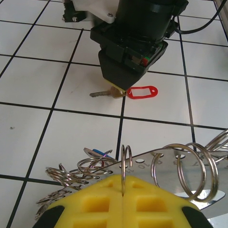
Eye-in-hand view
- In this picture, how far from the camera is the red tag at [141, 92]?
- 11.7 in
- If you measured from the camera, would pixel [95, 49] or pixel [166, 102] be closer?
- pixel [166, 102]
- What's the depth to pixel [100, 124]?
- 10.4 in
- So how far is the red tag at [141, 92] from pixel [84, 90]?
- 3.5 in
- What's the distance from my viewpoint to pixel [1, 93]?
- 11.4 in
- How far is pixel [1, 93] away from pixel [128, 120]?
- 7.6 in
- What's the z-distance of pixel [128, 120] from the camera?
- 10.6 in
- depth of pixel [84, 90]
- 11.7 in
